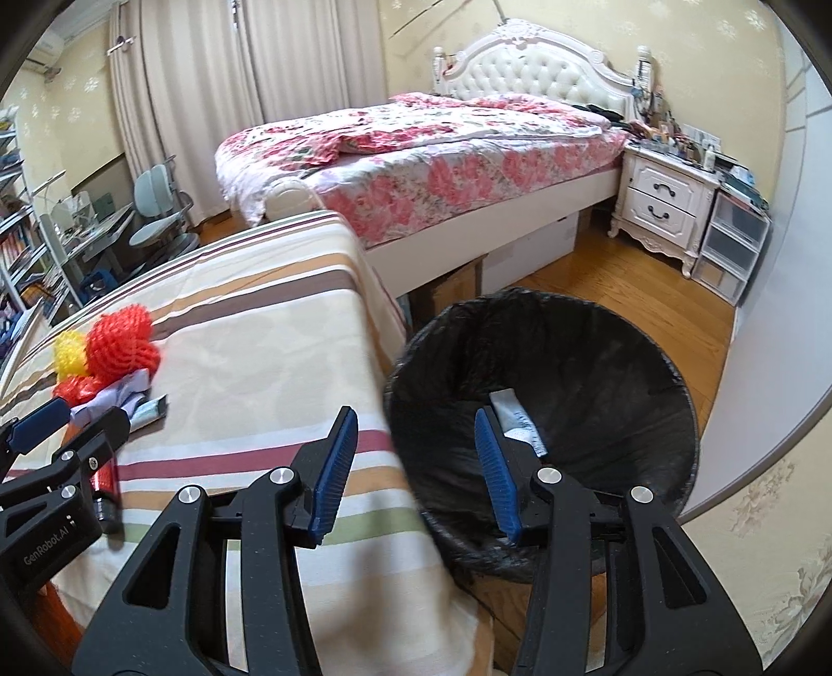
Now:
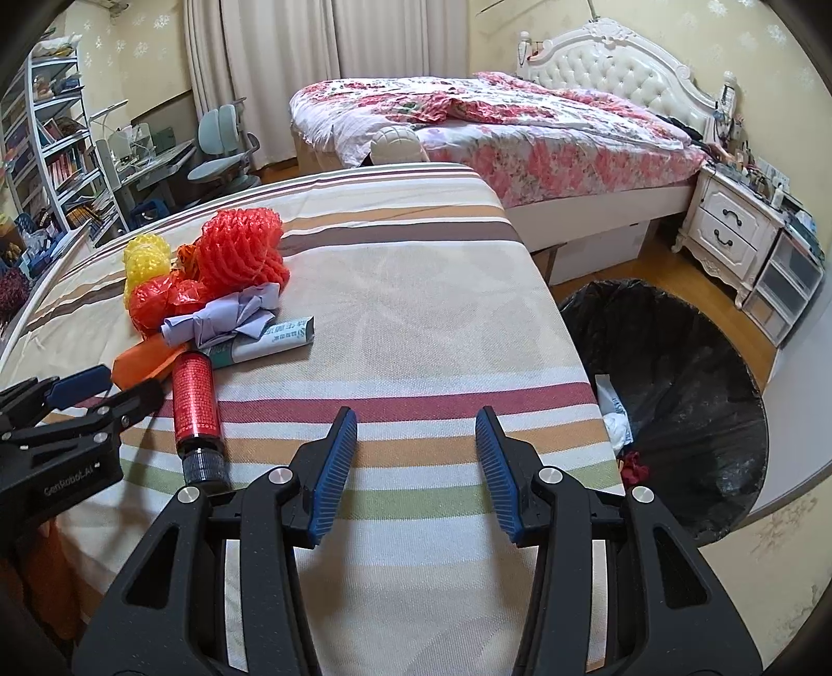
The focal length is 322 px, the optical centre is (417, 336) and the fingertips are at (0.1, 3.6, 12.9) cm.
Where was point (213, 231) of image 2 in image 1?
[92, 340]
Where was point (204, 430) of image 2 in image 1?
[102, 487]
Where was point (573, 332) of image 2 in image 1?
[448, 359]
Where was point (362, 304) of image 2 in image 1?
[201, 378]
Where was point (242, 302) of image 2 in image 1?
[119, 390]
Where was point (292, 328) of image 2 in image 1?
[150, 406]
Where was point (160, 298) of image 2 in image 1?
[70, 394]
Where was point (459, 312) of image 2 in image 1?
[267, 374]
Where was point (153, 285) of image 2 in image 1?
[65, 384]
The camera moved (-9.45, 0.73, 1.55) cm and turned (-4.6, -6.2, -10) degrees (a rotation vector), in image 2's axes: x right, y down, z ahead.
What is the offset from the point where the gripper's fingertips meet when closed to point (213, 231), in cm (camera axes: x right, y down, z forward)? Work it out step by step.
Same point in image 1: (92, 340)
Lens distortion: too large to triangulate
Depth by eye ≈ 13.9 cm
Right of the camera ≈ -10.9 cm
Down from the camera ≈ -5.6 cm
Offset = (right, down, depth) − fingertips = (-10.9, -5.6, 13.9) − (0.1, 3.6, 12.9) = (-11.0, -9.2, 1.0) cm
If I closed now, would that point be between the fingertips? no
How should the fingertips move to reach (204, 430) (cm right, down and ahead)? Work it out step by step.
Same point in image 1: (102, 487)
Lens distortion: too large to triangulate
Depth by eye ≈ 10.5 cm
Right of the camera ≈ -8.6 cm
Down from the camera ≈ 3.8 cm
Offset = (right, down, depth) − fingertips = (-8.6, 3.8, 10.5) − (0.1, 3.6, 12.9) = (-8.7, 0.2, -2.4) cm
If I closed now, would that point be between the fingertips? no
